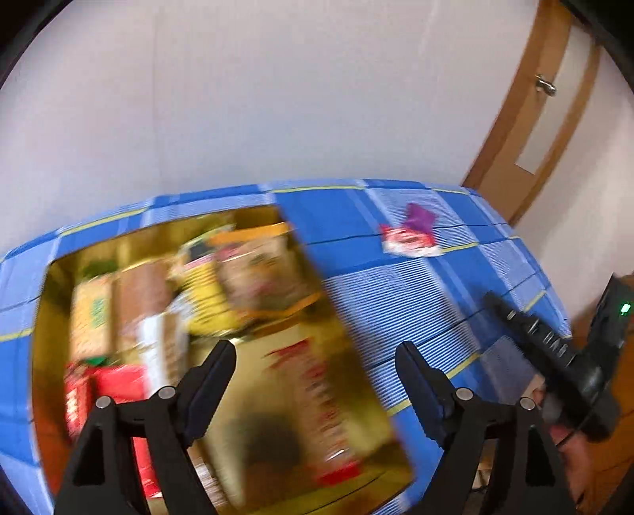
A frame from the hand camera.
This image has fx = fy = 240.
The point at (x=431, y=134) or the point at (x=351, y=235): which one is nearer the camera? The point at (x=351, y=235).
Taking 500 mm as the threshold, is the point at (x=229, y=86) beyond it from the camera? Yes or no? No.
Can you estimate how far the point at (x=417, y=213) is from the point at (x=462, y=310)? 158 mm.
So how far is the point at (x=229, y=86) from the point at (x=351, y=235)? 266 mm.
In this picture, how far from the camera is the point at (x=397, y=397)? 189 mm.
